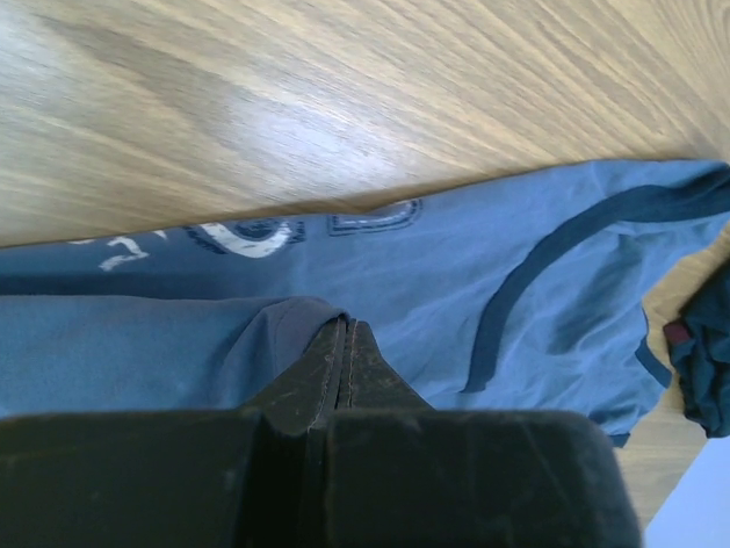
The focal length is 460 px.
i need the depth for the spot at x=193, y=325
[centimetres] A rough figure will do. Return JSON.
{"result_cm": 18}
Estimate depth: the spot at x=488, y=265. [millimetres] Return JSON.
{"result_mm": 268}
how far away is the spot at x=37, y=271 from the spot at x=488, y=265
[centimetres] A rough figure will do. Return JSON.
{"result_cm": 22}
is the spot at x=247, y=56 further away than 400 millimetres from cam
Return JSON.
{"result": false}
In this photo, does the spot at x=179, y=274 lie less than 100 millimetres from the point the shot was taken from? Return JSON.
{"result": false}
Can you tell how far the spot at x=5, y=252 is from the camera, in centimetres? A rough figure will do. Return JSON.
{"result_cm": 16}
